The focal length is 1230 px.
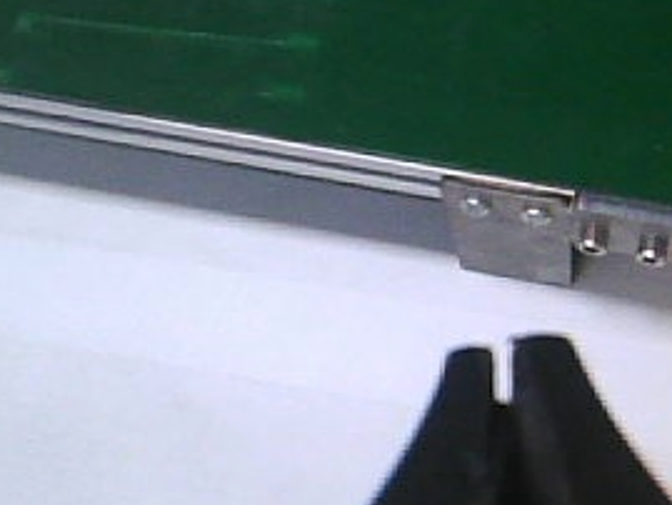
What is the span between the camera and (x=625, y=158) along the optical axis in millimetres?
297

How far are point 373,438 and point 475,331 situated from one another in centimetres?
4.2

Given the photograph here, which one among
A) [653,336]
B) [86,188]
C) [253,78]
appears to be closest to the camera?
[253,78]

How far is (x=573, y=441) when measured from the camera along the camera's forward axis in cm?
9.3

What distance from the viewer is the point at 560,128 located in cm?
30.2

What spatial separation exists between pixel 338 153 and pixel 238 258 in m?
0.082

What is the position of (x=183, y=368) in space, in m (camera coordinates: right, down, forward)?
(-0.043, 0.033, 0.375)

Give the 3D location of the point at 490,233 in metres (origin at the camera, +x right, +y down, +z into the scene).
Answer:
(0.041, -0.005, 0.331)

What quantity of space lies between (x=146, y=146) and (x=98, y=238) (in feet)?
0.229

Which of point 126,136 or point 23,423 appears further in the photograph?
point 23,423

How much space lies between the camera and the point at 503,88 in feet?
1.009

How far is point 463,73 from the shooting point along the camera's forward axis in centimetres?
31.1

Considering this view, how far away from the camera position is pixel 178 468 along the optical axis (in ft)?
1.202

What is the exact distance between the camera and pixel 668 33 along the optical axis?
0.305 m

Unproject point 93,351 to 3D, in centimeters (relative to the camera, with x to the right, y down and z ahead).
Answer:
(-7.0, 2.8, 38.1)

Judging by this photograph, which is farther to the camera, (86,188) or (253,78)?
(86,188)

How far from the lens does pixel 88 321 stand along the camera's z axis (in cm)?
38.4

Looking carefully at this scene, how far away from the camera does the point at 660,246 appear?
297mm

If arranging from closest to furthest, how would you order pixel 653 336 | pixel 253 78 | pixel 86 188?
pixel 253 78 → pixel 653 336 → pixel 86 188

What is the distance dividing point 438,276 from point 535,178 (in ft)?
0.256

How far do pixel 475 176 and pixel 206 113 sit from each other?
0.071m

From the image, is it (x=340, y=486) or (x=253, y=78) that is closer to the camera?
(x=253, y=78)
